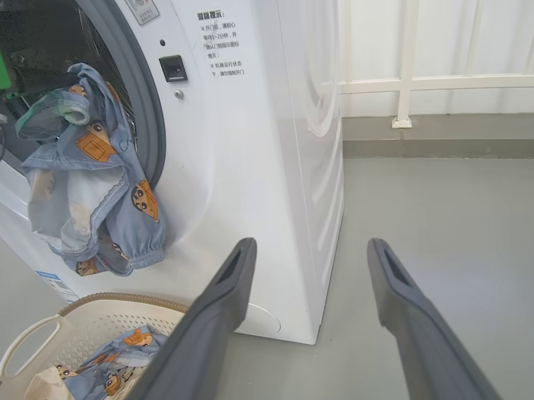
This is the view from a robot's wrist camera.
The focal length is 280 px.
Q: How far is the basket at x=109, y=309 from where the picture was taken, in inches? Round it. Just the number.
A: 19
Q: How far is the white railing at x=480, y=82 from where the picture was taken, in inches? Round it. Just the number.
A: 35
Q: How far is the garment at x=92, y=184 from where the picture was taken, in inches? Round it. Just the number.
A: 13
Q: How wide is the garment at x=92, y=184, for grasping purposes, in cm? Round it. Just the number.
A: 12
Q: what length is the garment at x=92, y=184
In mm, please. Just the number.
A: 228
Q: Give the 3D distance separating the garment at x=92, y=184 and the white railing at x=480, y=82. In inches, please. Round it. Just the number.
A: 42
